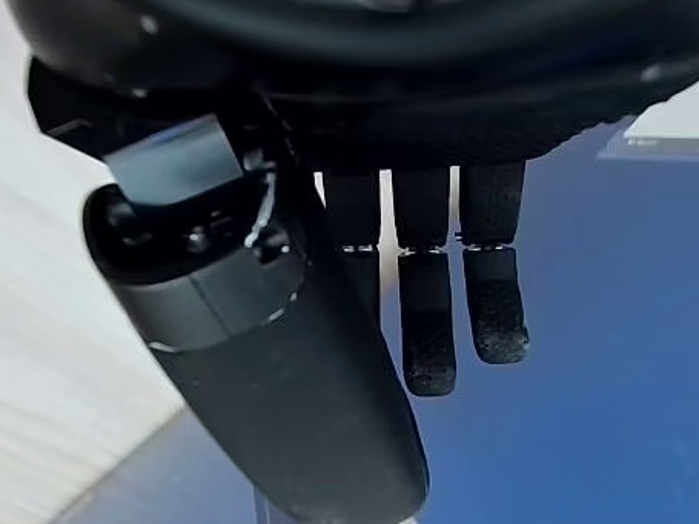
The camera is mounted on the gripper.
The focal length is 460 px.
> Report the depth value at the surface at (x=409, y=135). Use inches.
2.7
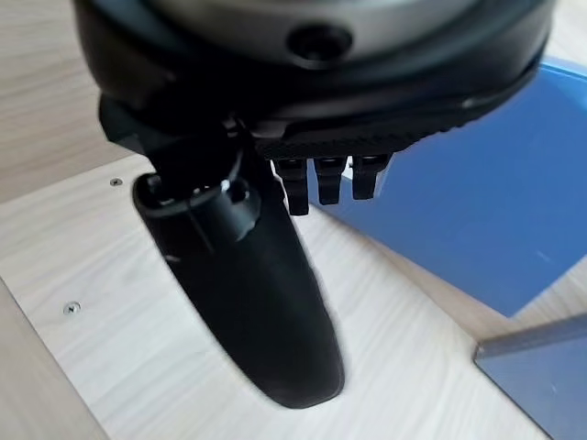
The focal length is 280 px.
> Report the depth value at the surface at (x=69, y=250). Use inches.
10.4
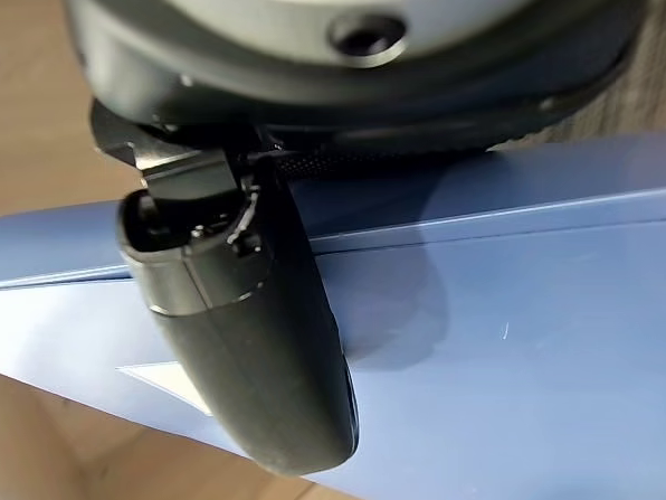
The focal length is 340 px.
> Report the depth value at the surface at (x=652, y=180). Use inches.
3.0
